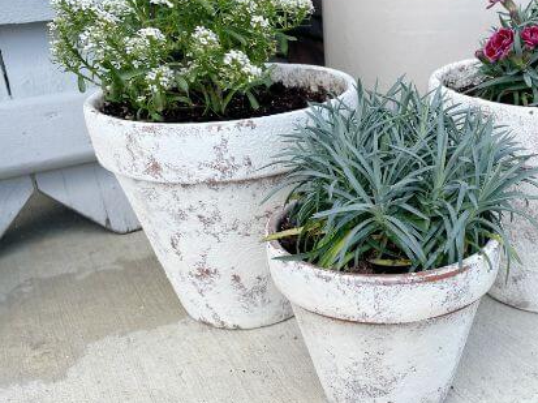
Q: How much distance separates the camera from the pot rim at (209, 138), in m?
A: It's about 0.799 meters away.
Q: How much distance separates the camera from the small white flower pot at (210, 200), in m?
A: It's about 0.826 meters away.
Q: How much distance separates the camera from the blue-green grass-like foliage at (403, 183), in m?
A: It's about 0.719 meters away.
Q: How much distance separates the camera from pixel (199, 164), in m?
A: It's about 0.804 meters away.
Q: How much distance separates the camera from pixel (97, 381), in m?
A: It's about 0.836 meters away.
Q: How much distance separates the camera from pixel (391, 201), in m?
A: It's about 0.731 meters away.
